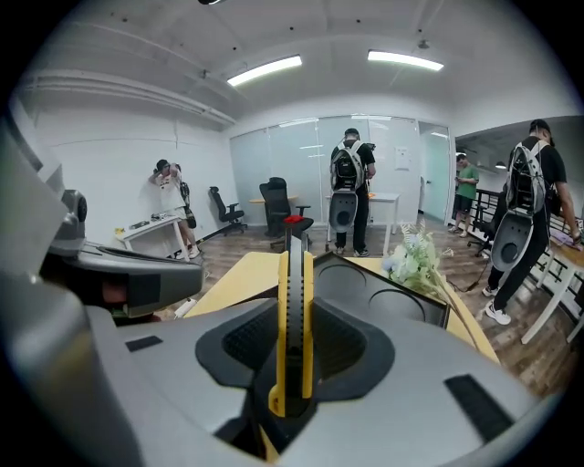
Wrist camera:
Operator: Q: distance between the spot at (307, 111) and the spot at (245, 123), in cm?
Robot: 144.5
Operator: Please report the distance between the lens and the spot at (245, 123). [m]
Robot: 2.634
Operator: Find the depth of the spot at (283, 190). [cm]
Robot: 202.0
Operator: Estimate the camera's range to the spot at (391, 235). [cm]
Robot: 215.7
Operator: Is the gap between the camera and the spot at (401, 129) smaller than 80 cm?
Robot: no
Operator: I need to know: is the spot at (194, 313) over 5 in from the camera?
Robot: yes
